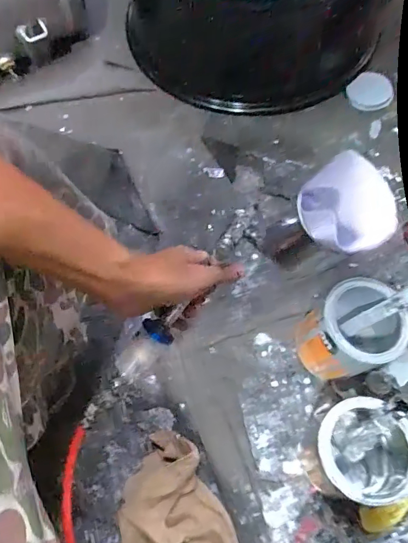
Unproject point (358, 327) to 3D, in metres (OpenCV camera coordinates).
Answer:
(0.208, 0.076, 0.577)

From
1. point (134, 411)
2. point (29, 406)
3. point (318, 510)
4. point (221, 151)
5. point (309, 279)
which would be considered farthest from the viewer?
point (221, 151)

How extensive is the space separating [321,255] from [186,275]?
1.293 feet

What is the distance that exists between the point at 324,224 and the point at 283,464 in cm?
37.4

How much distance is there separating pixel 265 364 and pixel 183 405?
0.135 metres

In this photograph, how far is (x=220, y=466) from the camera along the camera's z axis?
1.932 ft

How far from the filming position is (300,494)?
1.883ft

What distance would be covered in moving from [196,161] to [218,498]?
55.9cm

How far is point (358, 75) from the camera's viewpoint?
879 mm

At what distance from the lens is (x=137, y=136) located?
83.1 centimetres

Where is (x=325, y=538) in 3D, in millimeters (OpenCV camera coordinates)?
(156, 344, 552)

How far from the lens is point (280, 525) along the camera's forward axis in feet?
1.849

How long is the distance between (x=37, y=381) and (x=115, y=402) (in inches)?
8.97

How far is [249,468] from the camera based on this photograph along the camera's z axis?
0.586m

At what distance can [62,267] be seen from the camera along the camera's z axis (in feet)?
1.090

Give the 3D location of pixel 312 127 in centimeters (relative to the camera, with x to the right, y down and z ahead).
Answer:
(21.2, -28.2, 83.7)

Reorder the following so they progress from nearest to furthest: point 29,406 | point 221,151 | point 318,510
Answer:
1. point 29,406
2. point 318,510
3. point 221,151

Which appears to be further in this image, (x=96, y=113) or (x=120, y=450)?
(x=96, y=113)

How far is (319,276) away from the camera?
0.704 meters

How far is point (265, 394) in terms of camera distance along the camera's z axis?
62.4cm

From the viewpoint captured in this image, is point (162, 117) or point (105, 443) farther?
point (162, 117)

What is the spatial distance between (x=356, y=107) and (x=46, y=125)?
1.988 feet

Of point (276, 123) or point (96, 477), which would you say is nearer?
point (96, 477)
